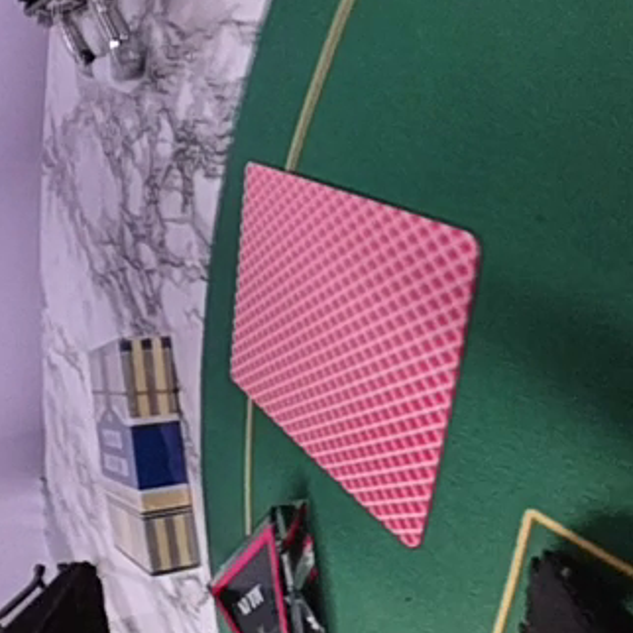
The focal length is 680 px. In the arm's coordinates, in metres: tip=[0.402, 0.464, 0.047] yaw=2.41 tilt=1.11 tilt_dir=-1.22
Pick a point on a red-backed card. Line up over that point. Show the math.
Red-backed card: at (354, 286)
Where the gripper would land: (474, 548)
Offset right in the image ≈ -0.037 m
Offset up in the image ≈ 0.045 m
Image right, in the arm's axes = (cos(yaw), sin(yaw)) = (cos(2.41), sin(2.41)) = (-0.744, 0.668)
Image up, in the arm's axes = (-sin(yaw), cos(yaw)) = (-0.668, -0.744)
Move = offset right × image right + offset up × image up = -0.037 × (-0.744, 0.668) + 0.045 × (-0.668, -0.744) = (-0.003, -0.058) m
Goal = tip + move = (0.402, 0.464) + (-0.003, -0.058) = (0.399, 0.406) m
Length of the move = √((-0.003)² + (-0.058)²) = 0.058 m
Lined up already (within 0.02 m)? 0.058 ≥ 0.02, so no
